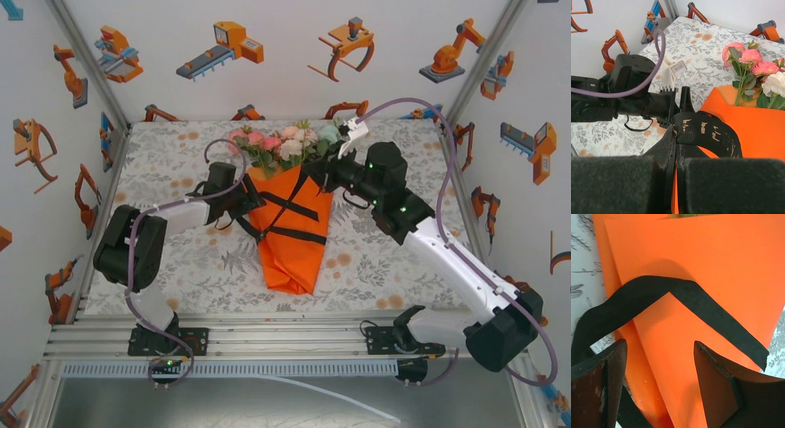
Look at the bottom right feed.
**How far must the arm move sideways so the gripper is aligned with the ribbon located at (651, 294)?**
left: 0.3 inches

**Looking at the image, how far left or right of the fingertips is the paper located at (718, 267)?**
right: 2.6 inches

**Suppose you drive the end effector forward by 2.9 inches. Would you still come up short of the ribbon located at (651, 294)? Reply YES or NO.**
NO

